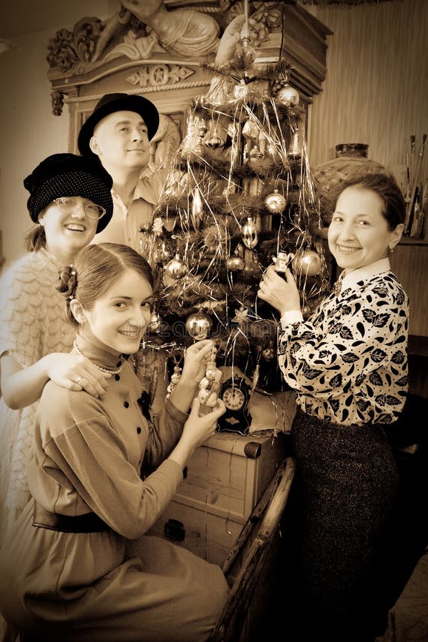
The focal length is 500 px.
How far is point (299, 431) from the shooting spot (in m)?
1.41

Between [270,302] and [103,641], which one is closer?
[103,641]

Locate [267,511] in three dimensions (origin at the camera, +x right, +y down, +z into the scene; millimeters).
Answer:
(136, 479, 1264)

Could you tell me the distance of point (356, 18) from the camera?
145 centimetres

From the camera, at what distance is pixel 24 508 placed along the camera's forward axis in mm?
1094

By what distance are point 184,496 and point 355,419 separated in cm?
57

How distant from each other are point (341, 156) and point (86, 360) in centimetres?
104

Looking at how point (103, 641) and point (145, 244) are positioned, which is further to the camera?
point (145, 244)

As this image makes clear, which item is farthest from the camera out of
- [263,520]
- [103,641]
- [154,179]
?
[154,179]

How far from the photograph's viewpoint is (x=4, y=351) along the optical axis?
108 centimetres

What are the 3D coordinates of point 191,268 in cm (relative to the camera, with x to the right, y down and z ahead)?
(-6, -14, 133)

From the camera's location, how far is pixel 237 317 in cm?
132

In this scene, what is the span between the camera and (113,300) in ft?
3.47

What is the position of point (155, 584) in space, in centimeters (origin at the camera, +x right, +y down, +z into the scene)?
(-13, 58, 110)

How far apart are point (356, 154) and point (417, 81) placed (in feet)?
0.93

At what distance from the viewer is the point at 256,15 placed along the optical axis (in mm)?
1425

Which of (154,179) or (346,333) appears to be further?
(154,179)

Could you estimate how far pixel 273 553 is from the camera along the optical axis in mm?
1517

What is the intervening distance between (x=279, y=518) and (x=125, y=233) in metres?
0.84

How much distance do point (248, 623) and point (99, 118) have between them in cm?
138

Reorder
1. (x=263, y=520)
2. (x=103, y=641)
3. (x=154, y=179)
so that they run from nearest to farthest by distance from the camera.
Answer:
(x=103, y=641), (x=263, y=520), (x=154, y=179)

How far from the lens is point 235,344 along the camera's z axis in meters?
1.33

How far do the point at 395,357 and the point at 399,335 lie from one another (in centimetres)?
6
